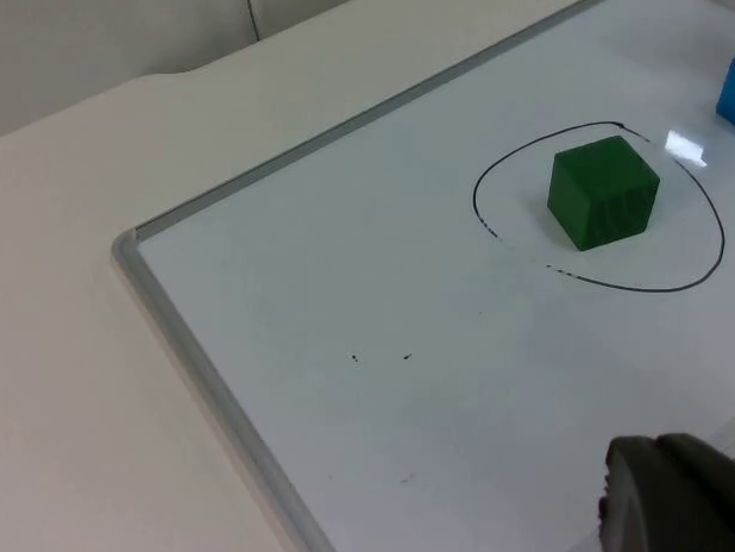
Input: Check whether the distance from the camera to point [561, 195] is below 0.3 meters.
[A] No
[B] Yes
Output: A
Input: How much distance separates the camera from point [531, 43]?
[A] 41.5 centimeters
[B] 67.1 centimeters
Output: B
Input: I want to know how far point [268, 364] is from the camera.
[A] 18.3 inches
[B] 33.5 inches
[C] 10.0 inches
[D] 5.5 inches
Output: A
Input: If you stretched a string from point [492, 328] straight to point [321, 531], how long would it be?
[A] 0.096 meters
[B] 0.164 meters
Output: B
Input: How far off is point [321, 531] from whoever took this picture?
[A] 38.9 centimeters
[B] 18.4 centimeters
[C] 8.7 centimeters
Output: A
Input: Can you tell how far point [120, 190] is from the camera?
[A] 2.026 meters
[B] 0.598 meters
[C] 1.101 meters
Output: B
